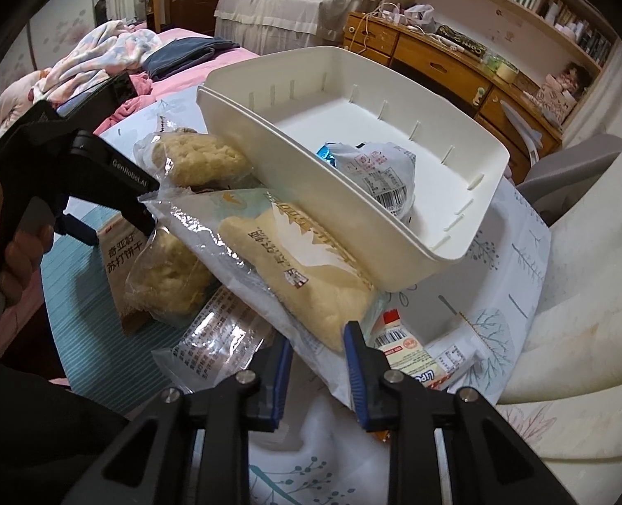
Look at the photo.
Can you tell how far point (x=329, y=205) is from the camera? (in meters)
0.185 m.
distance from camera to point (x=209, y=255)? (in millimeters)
119 mm.
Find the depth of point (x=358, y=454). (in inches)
5.9 in.
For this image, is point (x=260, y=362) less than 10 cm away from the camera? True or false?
True.
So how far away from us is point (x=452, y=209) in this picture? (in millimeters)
278 mm.
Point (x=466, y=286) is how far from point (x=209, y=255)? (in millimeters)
246 mm.
